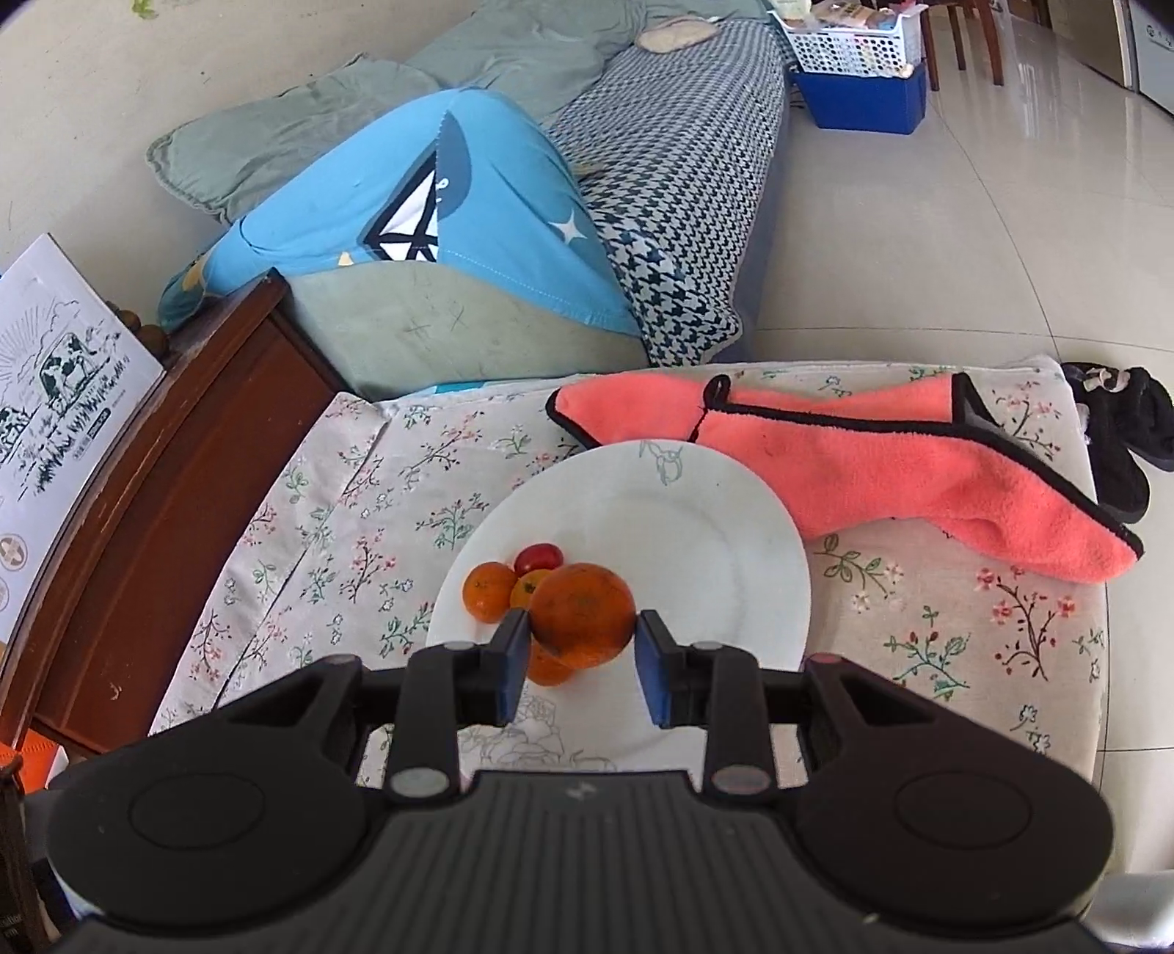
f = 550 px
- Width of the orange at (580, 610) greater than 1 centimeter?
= Yes
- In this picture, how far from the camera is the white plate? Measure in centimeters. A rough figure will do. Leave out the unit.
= 26
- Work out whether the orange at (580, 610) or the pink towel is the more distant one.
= pink towel
